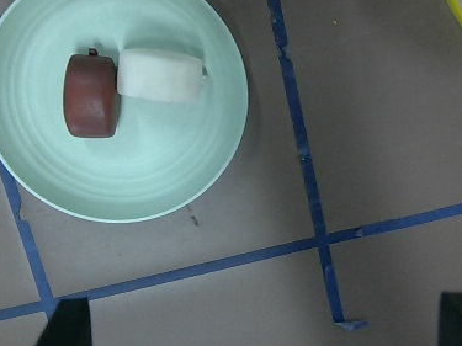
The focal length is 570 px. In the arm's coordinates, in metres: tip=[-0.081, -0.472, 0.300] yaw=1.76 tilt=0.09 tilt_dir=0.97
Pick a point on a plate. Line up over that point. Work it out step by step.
Plate: at (168, 150)
Spot straight below the gripper: (210, 113)
Error right in the image ~ -0.034 m
Error up in the image ~ -0.030 m
Image right, in the arm's axes = (cos(yaw), sin(yaw)) = (cos(1.76), sin(1.76)) = (-0.188, 0.982)
Image up, in the arm's axes = (-sin(yaw), cos(yaw)) = (-0.982, -0.188)
Move = error right * image right + error up * image up = -0.034 * (-0.188, 0.982) + (-0.030) * (-0.982, -0.188) = (0.036, -0.028) m
Target = tip + move = (-0.081, -0.472) + (0.036, -0.028) = (-0.045, -0.500) m
Distance to move = sqrt(0.036**2 + (-0.028)**2) = 0.046 m
Lined up to begin with (within 0.02 m)? 0.046 >= 0.02, so no
